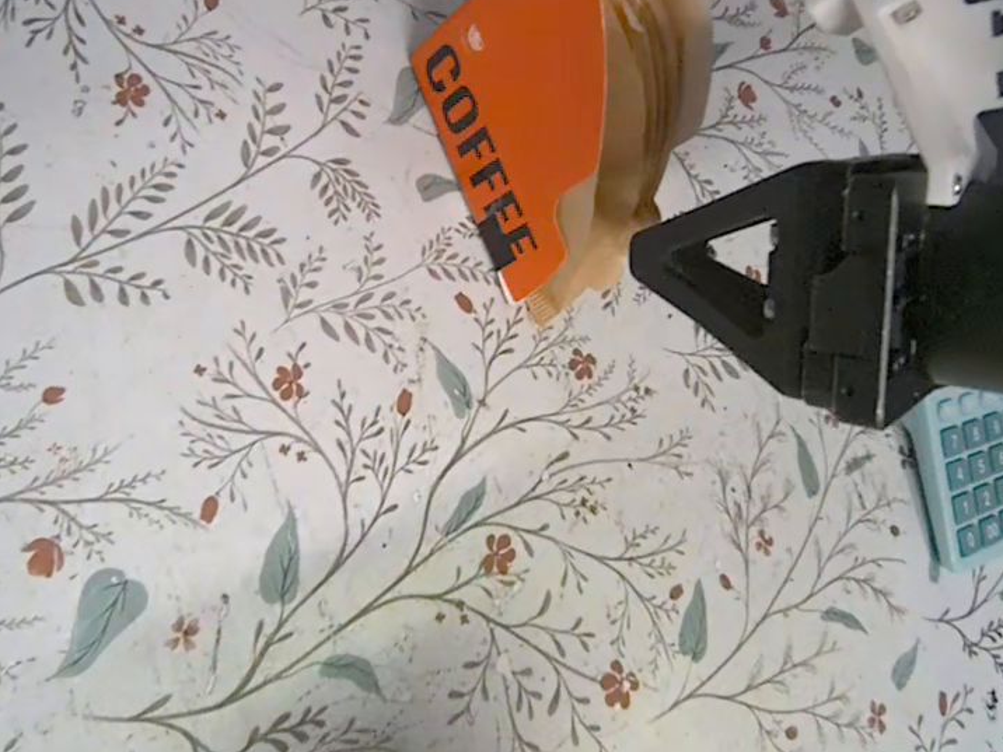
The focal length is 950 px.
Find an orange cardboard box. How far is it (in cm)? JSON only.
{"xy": [568, 70], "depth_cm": 34.2}
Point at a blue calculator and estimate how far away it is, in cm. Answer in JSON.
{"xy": [988, 514], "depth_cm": 53.0}
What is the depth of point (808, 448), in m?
0.489
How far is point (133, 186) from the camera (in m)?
0.334
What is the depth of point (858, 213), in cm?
25.1
